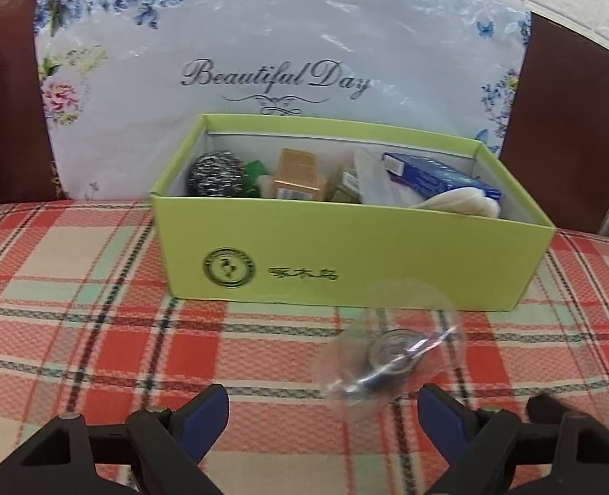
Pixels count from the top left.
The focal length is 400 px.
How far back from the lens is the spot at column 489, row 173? ~13.3 inches.
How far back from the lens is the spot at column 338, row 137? ~14.3 inches.
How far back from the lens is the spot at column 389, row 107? ~14.0 inches.
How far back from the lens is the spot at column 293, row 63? ~13.1 inches.
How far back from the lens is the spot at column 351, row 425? ~8.3 inches.
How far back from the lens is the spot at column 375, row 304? ~11.2 inches.
